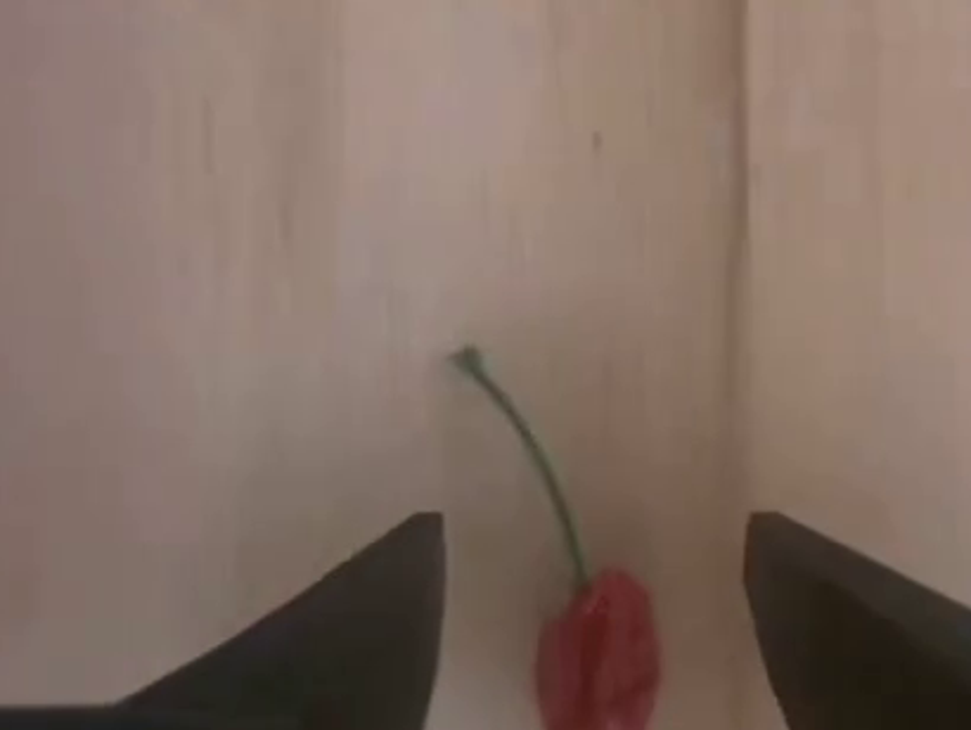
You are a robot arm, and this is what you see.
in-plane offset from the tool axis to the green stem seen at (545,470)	Left by 0.008 metres, up by 0.003 metres.
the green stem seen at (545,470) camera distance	0.122 metres.
